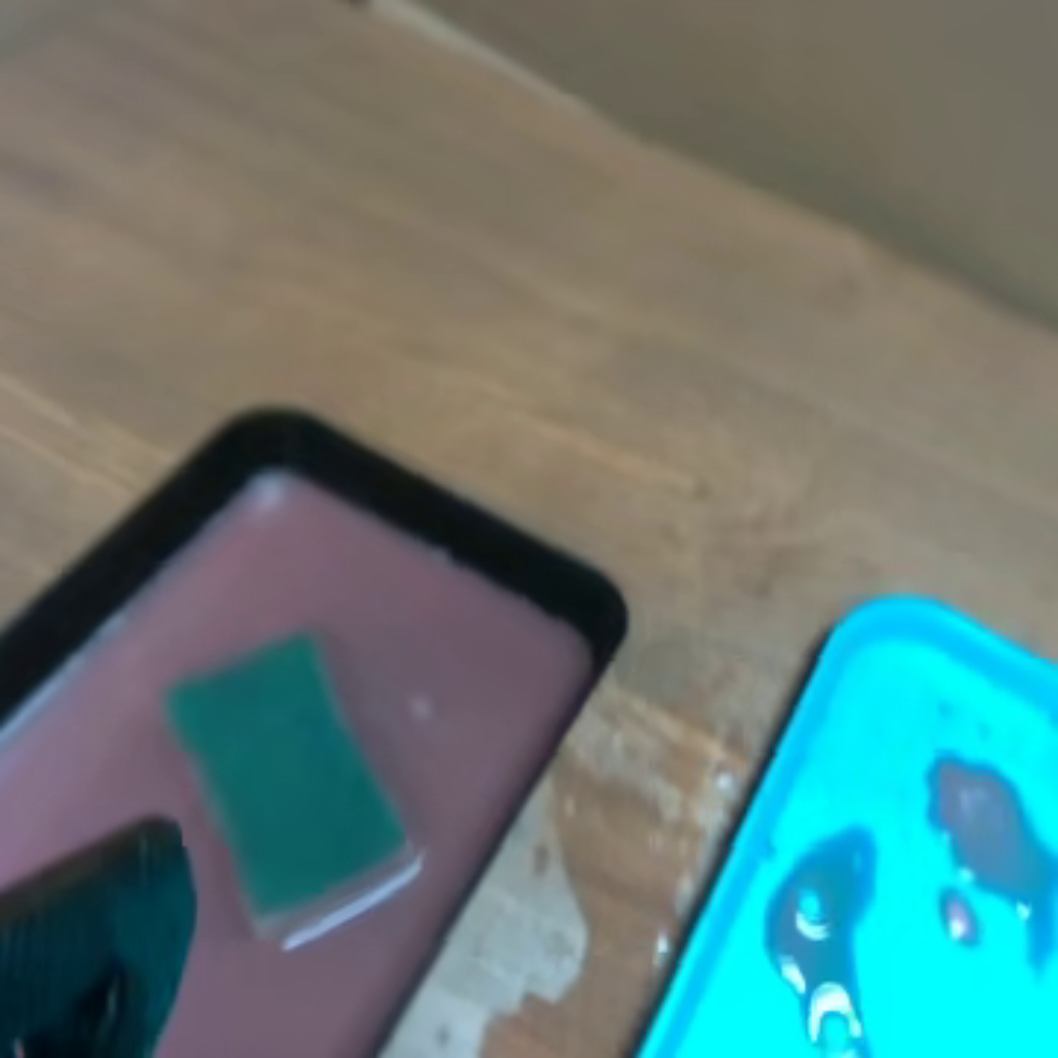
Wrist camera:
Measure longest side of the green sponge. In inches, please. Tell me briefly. Maybe 3.7 in.
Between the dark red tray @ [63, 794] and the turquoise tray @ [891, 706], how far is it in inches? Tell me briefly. About 12.9 in apart.
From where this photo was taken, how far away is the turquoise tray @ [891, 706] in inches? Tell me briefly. Its depth is about 16.9 in.
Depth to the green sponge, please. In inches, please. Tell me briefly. Looks like 12.8 in.
